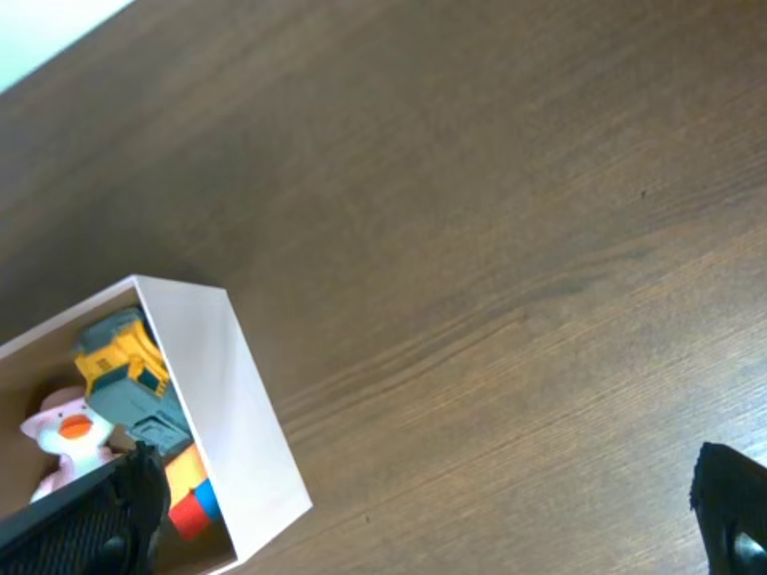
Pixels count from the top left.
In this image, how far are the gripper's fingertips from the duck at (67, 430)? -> It measures 39 cm.
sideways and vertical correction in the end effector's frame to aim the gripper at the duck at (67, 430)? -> Move the gripper 26 cm left and 18 cm down.
